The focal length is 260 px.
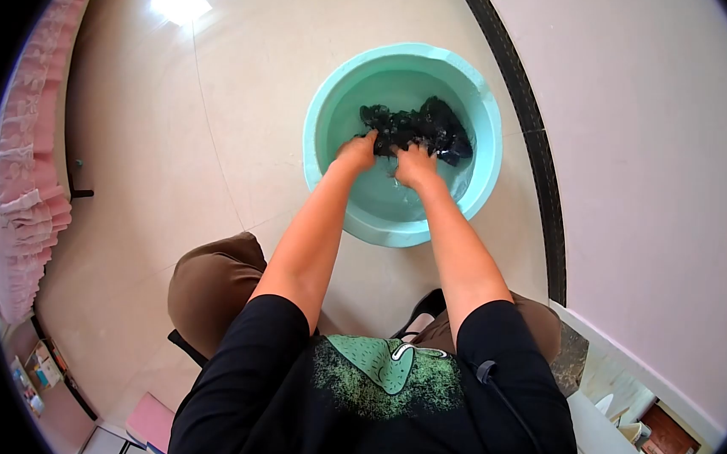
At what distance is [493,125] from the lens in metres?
0.441

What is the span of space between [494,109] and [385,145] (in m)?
0.235

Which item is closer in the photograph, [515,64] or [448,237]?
[448,237]

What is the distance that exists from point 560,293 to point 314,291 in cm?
76.6

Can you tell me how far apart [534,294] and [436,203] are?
1.965 ft

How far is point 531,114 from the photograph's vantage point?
0.534m

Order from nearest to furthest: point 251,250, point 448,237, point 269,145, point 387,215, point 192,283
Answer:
1. point 192,283
2. point 448,237
3. point 251,250
4. point 387,215
5. point 269,145

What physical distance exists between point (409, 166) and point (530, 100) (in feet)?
1.304

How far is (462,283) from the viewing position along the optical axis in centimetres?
33.9

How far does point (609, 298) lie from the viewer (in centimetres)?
47.7

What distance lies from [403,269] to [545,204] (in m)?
0.455

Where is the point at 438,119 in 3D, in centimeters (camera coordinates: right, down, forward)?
(15.3, -22.5, 50.2)

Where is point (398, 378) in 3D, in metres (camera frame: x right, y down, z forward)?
(0.035, 0.166, 0.251)

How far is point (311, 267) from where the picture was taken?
334 millimetres

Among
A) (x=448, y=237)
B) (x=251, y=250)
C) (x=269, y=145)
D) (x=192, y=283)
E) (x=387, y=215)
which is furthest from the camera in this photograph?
(x=269, y=145)

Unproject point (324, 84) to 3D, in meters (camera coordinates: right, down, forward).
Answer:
(-0.075, -0.256, 0.421)

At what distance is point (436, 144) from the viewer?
0.519m

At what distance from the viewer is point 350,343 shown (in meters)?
0.271

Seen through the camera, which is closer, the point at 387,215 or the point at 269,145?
the point at 387,215

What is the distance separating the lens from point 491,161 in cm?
46.0

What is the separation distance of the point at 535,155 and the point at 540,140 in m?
0.053

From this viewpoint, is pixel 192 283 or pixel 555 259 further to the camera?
pixel 555 259

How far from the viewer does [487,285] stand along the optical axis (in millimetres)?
312
